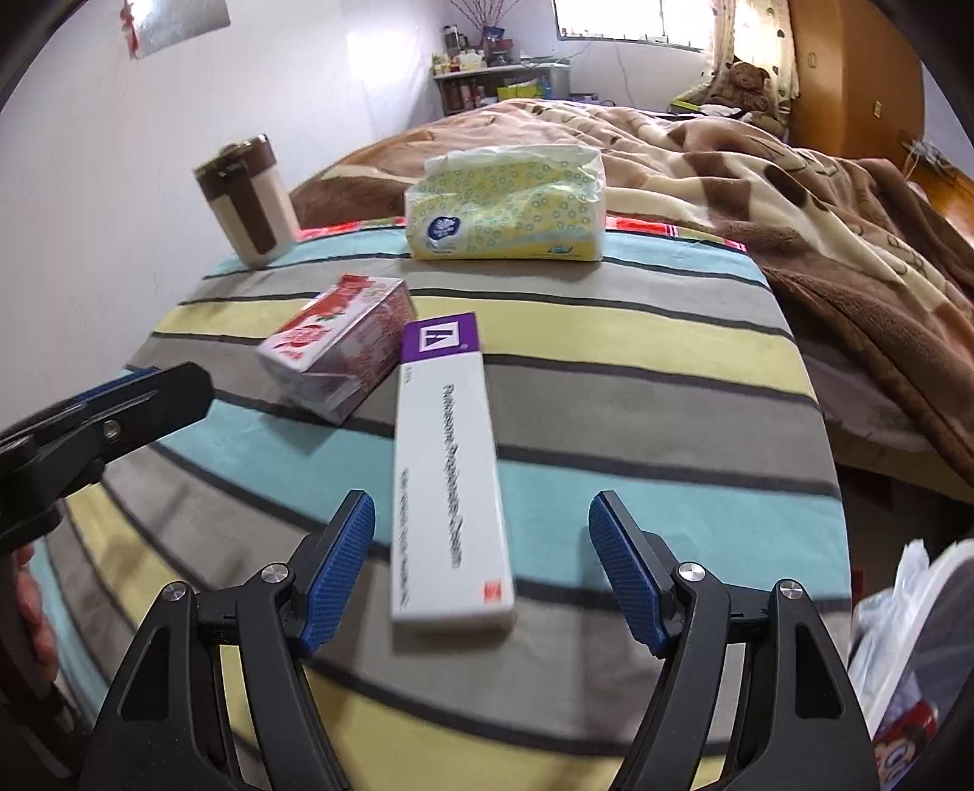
<question>width of the long box seen at (447, 480)? Spell it out.</question>
<answer>four centimetres</answer>
<question>If I'm looking through this camera, how far away is the yellow tissue pack seen at (508, 206)? Spell it out.</question>
<answer>twenty-two centimetres</answer>
<question>how far between the long box seen at (447, 480) and the yellow tissue pack seen at (508, 206)
Spell it out.</question>
<answer>nineteen centimetres</answer>
<question>Work out how far the long box seen at (447, 480) is from the camera's viewpoint. Spell it out.</question>
<answer>twelve centimetres</answer>
